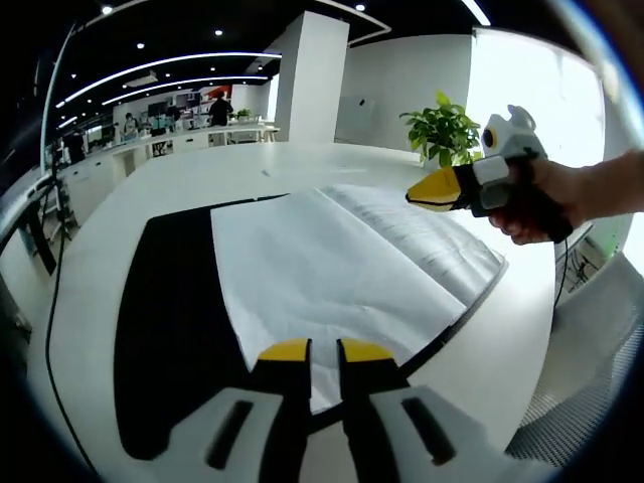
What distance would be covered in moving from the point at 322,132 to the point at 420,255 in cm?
297.0

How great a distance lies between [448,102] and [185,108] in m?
4.975

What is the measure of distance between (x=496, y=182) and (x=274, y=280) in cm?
21.1

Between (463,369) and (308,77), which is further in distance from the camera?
(308,77)

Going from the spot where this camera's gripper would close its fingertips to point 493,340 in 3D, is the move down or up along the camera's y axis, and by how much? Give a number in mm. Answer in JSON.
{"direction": "down", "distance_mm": 36}

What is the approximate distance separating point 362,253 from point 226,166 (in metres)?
0.471

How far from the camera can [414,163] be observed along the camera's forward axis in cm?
91.4

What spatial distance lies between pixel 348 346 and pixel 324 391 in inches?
1.50

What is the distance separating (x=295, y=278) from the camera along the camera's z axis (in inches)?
7.33

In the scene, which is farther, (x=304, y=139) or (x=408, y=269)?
(x=304, y=139)

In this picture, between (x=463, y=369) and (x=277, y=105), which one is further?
(x=277, y=105)

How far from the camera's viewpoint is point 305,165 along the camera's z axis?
0.559 metres

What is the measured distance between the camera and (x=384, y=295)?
173 mm

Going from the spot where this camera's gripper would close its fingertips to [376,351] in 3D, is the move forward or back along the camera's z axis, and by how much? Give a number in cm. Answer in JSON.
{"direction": "back", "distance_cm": 2.1}

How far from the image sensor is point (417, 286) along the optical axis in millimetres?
183

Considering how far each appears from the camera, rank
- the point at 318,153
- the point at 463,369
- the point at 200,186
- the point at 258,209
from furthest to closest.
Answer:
1. the point at 318,153
2. the point at 200,186
3. the point at 258,209
4. the point at 463,369

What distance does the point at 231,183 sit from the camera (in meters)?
0.394

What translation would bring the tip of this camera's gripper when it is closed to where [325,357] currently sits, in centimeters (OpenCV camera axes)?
(-0.3, 1.8, 0.9)

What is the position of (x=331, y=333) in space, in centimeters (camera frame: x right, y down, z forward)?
(0.5, 6.6, 14.1)

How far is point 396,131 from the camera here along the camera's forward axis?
261.9 cm

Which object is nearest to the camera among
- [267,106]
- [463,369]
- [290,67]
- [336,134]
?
[463,369]

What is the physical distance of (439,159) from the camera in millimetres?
708

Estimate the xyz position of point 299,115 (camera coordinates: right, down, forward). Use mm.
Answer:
(-335, -1658, 2428)

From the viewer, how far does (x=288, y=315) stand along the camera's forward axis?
152 mm

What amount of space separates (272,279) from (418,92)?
3107mm

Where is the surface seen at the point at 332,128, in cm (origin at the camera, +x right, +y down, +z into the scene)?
(11.3, -164.5, 278.2)

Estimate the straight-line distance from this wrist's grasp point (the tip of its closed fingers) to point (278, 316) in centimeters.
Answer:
5.1
